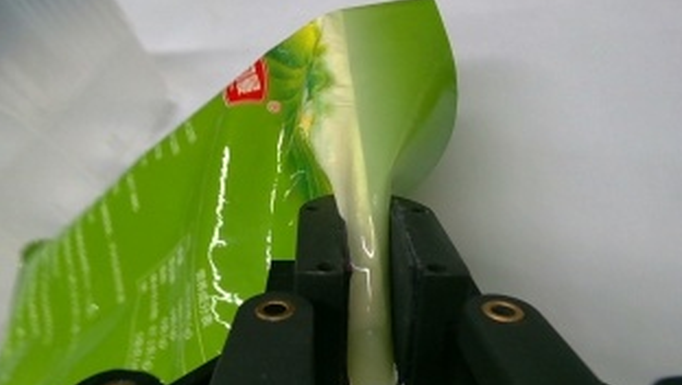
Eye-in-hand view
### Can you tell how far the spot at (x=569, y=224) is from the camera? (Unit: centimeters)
15 cm or so.

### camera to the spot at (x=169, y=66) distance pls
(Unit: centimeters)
Close to 32 cm.

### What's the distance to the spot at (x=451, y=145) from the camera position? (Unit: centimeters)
Estimated at 19 cm.

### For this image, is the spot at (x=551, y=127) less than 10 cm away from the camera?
No

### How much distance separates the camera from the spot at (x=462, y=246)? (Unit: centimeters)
Close to 16 cm.

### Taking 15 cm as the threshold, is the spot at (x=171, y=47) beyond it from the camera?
Yes

